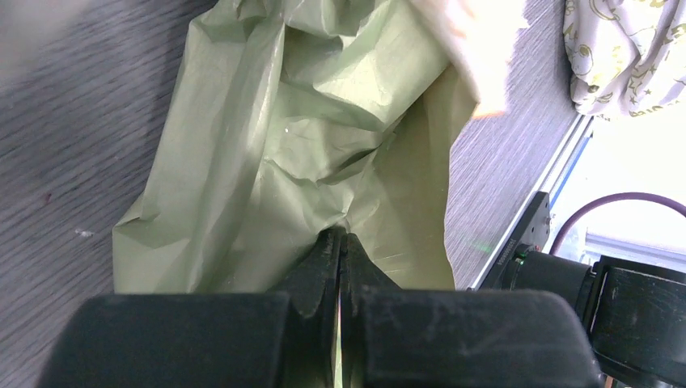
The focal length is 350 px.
[request] how far away is the spot at pixel (345, 242) from the camera in this shot
[reply] 4.9 inches.
[request] Give me the direct distance from the spot at pixel (345, 242) to the spot at pixel (510, 185).
[reply] 9.7 inches.
[request] Does the camera see the spot at pixel (510, 185) from a shorter distance than the spot at pixel (252, 104)?
[reply] No.
